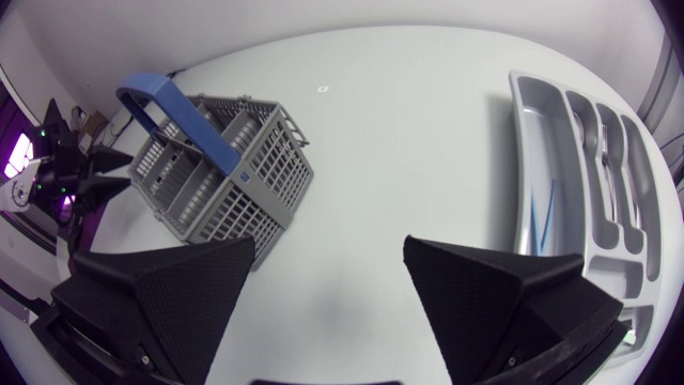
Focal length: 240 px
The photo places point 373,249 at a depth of 23.9 cm.
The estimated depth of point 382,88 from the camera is 36.7 cm.
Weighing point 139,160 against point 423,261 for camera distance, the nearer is point 423,261.
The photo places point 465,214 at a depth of 22.8 cm.
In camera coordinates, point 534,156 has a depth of 23.1 cm.
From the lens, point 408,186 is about 26.5 cm away.
